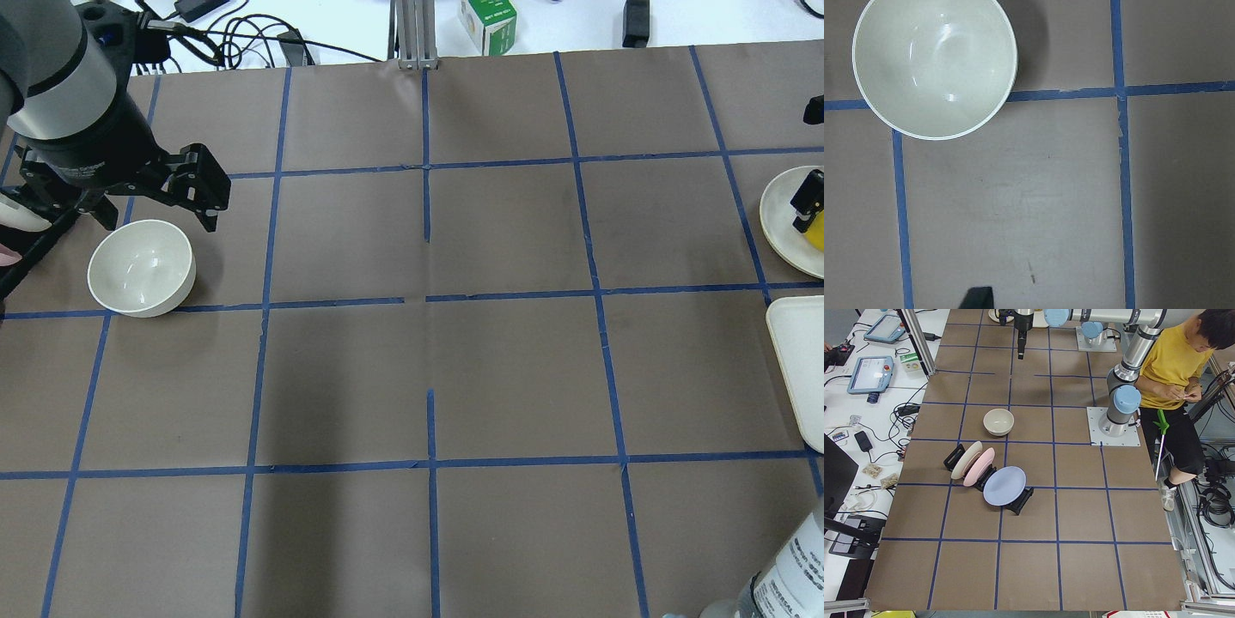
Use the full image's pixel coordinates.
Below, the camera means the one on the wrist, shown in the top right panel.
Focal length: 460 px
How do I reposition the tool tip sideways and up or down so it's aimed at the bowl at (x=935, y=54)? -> 179 millimeters left and 99 millimeters up.
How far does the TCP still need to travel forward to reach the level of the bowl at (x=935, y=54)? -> Looks like 326 millimeters.
